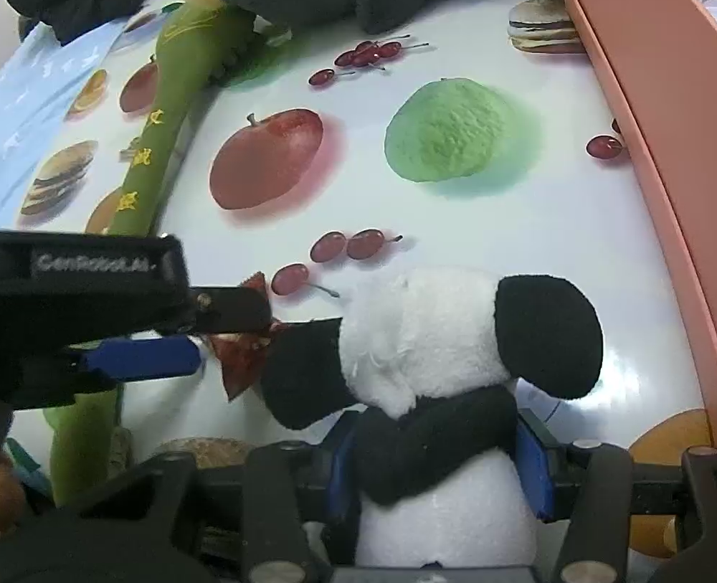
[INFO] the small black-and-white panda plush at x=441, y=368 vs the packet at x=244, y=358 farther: The packet
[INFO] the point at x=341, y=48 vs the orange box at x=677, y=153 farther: The point at x=341, y=48
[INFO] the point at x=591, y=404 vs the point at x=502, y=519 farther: The point at x=591, y=404
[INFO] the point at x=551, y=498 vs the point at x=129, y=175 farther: The point at x=129, y=175
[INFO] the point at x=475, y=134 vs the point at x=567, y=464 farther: The point at x=475, y=134
